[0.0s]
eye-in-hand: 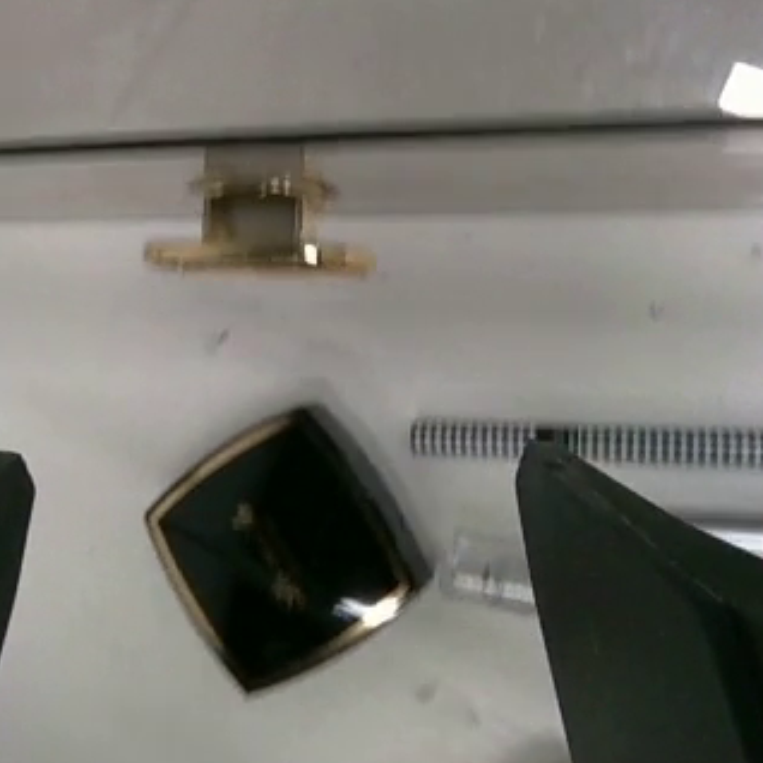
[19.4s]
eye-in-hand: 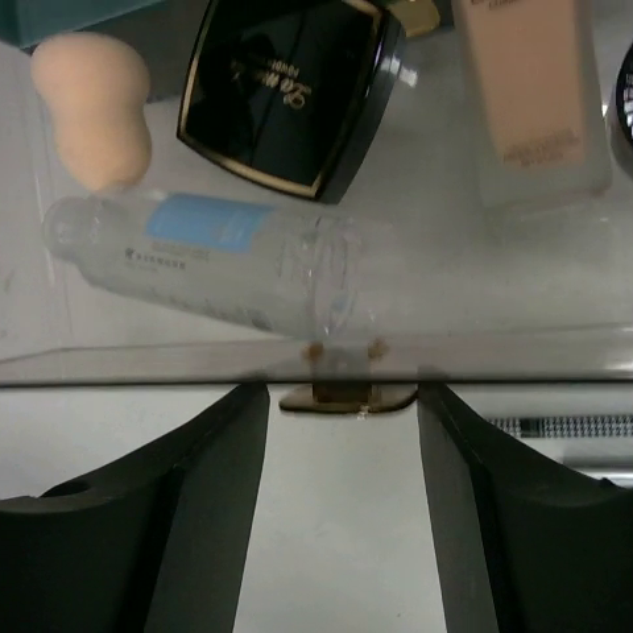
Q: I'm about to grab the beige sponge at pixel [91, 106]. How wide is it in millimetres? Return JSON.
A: {"value_mm": 35}
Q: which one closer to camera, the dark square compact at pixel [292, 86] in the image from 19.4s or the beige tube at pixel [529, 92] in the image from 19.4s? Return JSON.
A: {"value": "beige tube"}
